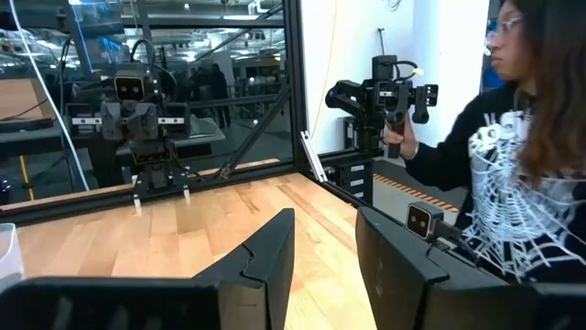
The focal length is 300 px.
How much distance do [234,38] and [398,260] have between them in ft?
11.18

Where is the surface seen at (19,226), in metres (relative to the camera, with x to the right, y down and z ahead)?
(-0.539, 0.115, 0.573)

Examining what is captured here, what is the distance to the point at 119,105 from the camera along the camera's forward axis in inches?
19.21

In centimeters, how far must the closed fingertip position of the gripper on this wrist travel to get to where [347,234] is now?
38.2

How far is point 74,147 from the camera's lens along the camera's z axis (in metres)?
0.88

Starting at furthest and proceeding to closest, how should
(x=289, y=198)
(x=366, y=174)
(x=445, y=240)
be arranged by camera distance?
(x=366, y=174) → (x=289, y=198) → (x=445, y=240)

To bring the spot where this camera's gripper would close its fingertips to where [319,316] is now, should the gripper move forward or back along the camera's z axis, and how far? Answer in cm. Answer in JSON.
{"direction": "forward", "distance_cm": 20.5}

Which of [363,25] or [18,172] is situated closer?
[18,172]

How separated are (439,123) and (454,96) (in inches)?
11.23

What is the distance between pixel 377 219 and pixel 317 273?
12.48 inches

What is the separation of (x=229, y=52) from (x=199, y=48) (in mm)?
313

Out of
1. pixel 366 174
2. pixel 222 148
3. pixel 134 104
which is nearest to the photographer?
pixel 134 104

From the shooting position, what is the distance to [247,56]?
10.568 feet

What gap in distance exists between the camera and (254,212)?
575mm

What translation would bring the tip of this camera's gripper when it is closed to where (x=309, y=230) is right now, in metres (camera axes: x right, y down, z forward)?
(0.014, 0.085, 0.385)

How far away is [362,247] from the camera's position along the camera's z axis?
0.307 feet

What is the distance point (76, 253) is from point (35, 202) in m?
0.33

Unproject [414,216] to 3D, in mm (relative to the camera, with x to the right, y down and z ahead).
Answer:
(178, 73, 445)

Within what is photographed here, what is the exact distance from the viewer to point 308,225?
0.51 metres

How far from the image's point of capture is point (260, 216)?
555mm

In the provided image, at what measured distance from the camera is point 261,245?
0.07 m

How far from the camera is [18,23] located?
865 millimetres

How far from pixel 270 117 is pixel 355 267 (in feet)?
1.45

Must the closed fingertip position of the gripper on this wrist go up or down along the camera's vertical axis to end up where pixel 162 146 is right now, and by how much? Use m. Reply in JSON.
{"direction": "up", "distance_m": 0.067}

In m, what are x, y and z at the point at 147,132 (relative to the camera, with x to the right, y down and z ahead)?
(-0.246, -0.059, 0.490)

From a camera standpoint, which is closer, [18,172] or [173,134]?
[173,134]

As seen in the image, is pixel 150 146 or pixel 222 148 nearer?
pixel 150 146
